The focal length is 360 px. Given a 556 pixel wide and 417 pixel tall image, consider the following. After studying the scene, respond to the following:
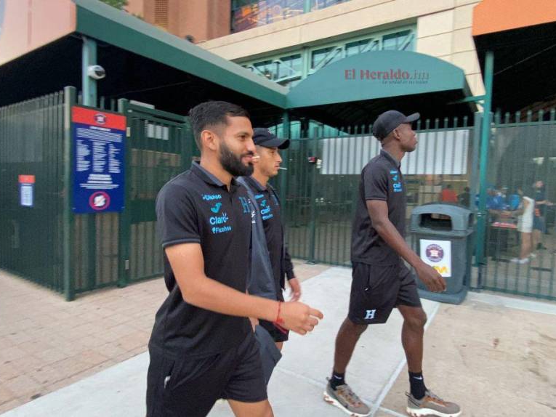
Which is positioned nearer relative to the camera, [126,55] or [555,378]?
[555,378]

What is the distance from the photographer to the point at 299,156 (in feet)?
23.8

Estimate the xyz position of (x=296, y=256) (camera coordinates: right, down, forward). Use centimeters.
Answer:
(42, 100, 760)

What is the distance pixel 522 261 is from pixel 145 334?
5292 millimetres

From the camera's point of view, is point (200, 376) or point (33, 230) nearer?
point (200, 376)

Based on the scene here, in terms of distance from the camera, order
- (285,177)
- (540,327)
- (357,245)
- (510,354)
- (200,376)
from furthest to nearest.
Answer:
(285,177) → (540,327) → (510,354) → (357,245) → (200,376)

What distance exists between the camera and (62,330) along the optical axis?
4.04 metres

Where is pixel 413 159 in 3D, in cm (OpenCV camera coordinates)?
(241, -87, 625)

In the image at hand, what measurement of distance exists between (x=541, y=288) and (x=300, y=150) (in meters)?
4.69

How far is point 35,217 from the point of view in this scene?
17.8ft

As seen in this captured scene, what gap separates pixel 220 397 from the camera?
5.20 ft

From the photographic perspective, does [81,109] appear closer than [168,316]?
No

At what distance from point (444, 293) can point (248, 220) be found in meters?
4.11

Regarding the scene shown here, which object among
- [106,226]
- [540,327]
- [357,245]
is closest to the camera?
[357,245]

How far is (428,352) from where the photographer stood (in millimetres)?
3472

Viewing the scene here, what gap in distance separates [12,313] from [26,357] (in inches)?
54.6

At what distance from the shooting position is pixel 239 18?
18310 millimetres

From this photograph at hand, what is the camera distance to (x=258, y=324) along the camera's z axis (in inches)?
82.8

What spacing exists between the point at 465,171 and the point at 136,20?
5885 millimetres

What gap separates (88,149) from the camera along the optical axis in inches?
190

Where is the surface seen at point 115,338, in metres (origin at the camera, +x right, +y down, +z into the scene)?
(-1.66, 1.34, 3.83)

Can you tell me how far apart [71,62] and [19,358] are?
18.1 feet

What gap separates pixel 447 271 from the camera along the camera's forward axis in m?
4.70
